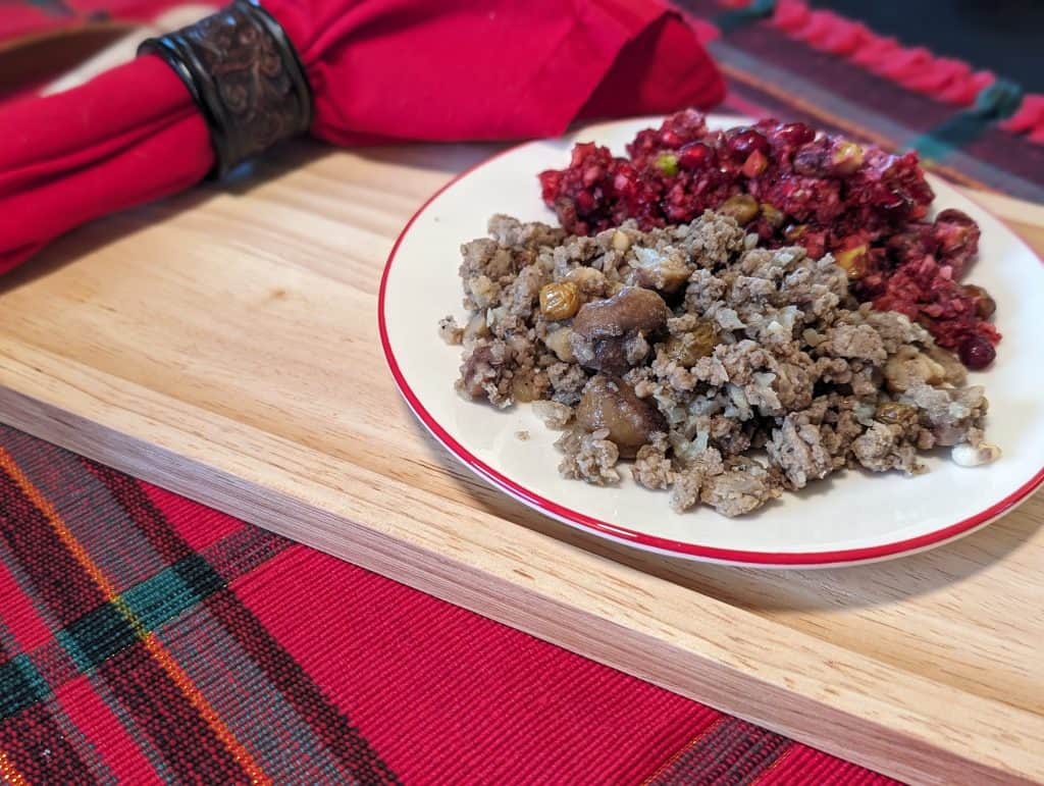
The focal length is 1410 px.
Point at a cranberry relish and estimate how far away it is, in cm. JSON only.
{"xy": [793, 210], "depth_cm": 40.9}
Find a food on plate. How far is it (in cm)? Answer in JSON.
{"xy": [702, 361], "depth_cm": 35.6}
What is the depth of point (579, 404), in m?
0.371
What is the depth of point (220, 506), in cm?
38.9
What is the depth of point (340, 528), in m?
0.366
